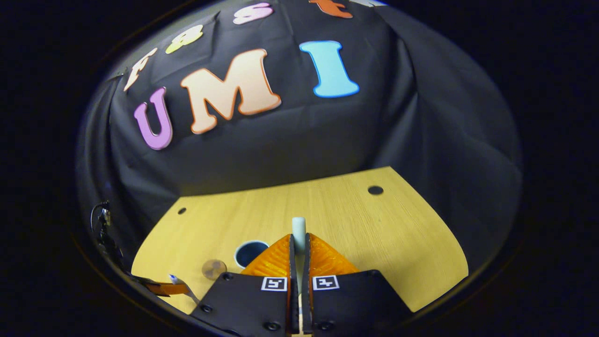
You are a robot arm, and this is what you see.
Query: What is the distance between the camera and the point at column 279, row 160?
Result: 576 millimeters
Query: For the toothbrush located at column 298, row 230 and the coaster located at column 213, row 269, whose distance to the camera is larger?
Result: The coaster
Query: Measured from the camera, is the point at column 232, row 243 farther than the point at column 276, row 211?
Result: No
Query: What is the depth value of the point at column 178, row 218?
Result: 463 millimeters
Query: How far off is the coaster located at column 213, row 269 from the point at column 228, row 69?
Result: 750 millimeters
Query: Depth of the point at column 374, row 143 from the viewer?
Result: 561 millimeters
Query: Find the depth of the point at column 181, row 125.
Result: 465 millimeters
